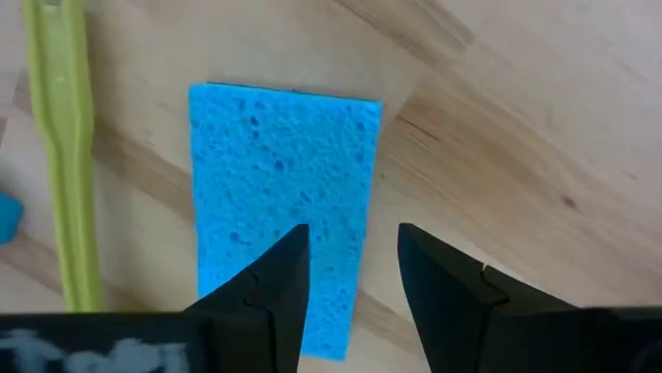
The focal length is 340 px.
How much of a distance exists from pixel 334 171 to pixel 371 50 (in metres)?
0.043

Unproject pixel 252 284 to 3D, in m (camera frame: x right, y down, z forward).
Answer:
(-0.015, 0.019, 0.066)

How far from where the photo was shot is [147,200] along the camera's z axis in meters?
0.144

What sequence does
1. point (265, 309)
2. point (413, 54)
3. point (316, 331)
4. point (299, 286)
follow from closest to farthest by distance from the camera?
point (265, 309) → point (299, 286) → point (413, 54) → point (316, 331)

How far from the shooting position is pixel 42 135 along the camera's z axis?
0.128 m

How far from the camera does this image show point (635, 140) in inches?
4.12

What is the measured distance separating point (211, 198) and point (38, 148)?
3.27 inches

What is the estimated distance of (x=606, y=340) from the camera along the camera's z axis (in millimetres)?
38

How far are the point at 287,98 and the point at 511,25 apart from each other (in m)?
0.074

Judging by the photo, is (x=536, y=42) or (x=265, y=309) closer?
(x=265, y=309)

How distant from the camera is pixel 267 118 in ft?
0.389

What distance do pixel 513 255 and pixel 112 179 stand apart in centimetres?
16.4

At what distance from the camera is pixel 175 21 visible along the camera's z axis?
0.117m

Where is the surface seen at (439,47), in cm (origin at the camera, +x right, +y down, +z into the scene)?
(3.5, -4.4, 10.6)

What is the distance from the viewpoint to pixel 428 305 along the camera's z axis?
8.3 centimetres

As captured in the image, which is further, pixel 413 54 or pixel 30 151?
pixel 30 151

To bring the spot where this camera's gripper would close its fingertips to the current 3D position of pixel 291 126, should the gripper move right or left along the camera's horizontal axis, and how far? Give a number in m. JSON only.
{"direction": "left", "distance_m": 0.024}

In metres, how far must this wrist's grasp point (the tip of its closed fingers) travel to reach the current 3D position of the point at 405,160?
0.034

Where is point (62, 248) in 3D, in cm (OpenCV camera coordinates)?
(-11.2, 2.6, 14.0)

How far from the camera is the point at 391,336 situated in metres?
0.145

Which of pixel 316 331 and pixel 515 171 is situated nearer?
pixel 515 171

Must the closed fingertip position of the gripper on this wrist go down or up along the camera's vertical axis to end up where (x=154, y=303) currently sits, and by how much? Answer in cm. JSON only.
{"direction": "down", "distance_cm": 3.8}

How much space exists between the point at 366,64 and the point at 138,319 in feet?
0.325

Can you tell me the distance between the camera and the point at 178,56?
12.1cm

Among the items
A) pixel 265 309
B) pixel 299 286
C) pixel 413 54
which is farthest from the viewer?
pixel 413 54

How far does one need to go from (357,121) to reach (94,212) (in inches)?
4.89

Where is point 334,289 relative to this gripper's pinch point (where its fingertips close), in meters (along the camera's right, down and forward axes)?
(-0.008, 0.024, 0.028)
